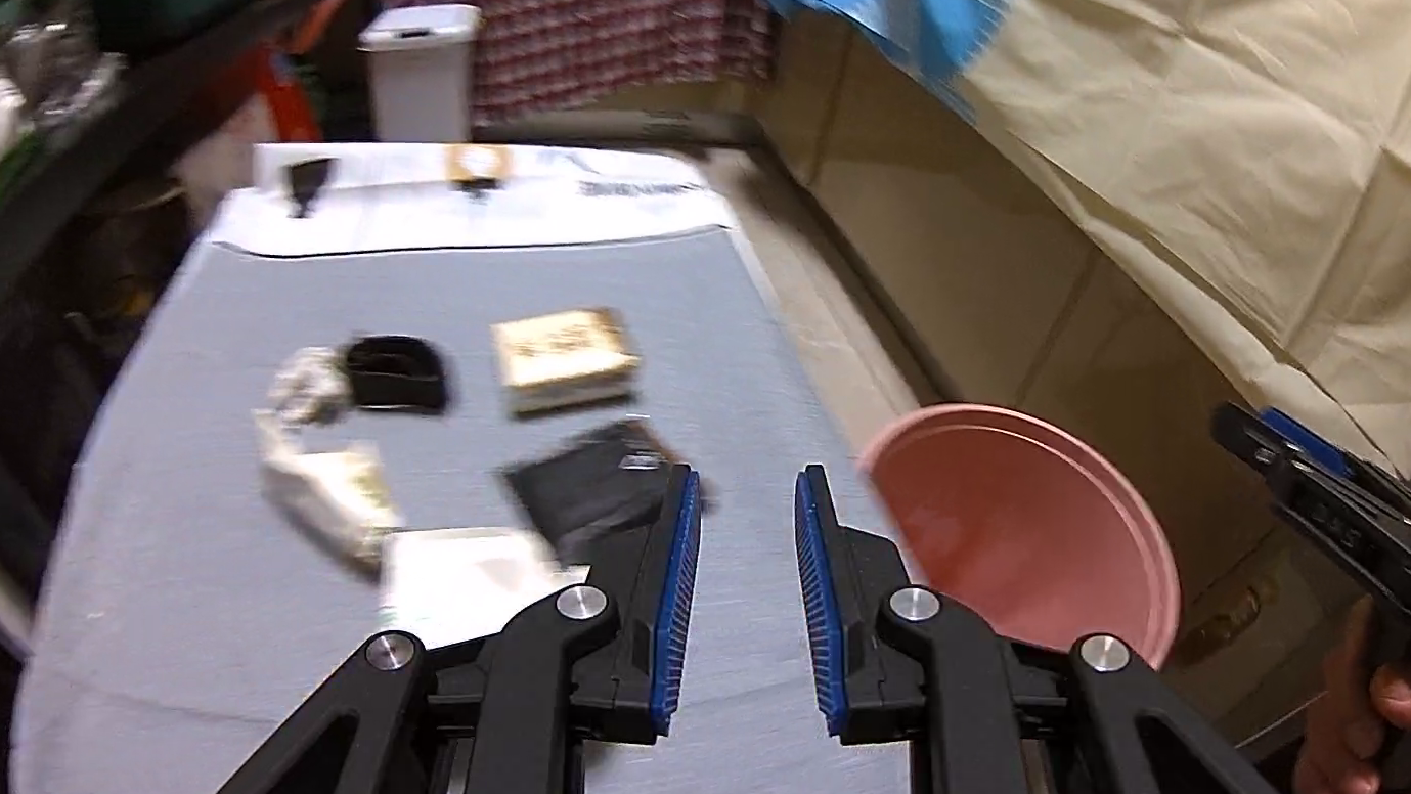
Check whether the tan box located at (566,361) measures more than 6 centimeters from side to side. Yes
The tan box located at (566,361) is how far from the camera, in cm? 33.2 centimeters
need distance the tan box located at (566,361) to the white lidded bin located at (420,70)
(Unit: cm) 84.8 centimeters
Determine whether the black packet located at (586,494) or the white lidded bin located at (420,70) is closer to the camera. The black packet
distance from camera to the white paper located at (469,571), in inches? 9.4 inches
